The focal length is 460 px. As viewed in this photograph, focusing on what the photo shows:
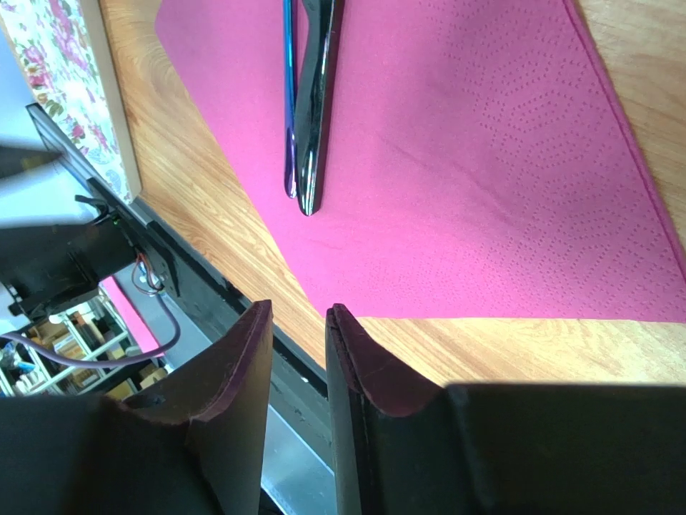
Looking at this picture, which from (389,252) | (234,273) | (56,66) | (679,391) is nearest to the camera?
(679,391)

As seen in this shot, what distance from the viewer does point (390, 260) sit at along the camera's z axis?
21.5 centimetres

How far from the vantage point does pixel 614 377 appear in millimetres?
163

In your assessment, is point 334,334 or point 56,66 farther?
point 56,66

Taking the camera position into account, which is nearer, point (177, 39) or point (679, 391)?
point (679, 391)

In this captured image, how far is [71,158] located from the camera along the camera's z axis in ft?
1.991

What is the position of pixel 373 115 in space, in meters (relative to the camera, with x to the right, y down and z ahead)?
(0.011, -0.053, 0.175)

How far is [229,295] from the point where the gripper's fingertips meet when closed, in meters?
0.301

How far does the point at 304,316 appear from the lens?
0.320m

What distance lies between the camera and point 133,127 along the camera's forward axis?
367 mm

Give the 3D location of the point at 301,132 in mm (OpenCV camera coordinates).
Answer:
(-19, -55, 202)

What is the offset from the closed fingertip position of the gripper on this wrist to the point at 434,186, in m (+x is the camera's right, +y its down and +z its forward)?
(0.048, -0.043, 0.024)

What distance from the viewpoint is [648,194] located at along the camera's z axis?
124 millimetres

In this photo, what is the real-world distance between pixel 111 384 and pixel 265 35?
4.908m

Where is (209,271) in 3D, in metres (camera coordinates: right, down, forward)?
(-0.133, 0.014, 0.448)

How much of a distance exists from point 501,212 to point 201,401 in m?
0.122

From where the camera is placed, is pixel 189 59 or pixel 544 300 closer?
pixel 544 300

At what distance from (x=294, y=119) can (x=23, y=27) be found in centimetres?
42.2

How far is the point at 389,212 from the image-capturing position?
0.198m

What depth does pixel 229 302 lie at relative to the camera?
42.9 centimetres

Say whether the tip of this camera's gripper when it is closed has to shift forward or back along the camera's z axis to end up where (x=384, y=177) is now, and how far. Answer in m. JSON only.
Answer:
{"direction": "forward", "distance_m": 0.040}

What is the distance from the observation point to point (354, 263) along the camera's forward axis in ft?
0.782

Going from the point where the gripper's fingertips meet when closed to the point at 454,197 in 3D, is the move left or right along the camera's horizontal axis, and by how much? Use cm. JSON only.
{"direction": "right", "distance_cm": 5.5}

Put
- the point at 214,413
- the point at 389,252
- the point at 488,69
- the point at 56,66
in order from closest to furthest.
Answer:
1. the point at 214,413
2. the point at 488,69
3. the point at 389,252
4. the point at 56,66

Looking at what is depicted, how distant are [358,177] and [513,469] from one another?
176 millimetres

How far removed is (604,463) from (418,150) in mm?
147
